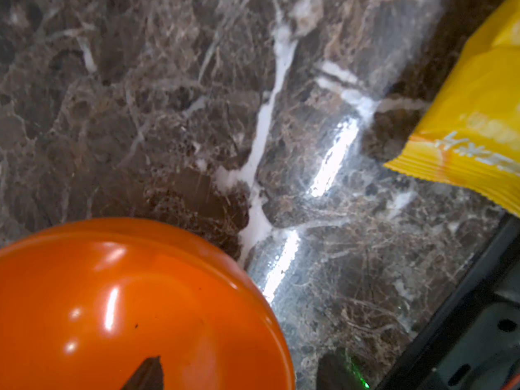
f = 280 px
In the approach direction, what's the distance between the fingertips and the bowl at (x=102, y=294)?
1.4 in
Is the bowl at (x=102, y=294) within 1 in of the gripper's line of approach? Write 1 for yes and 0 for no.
0
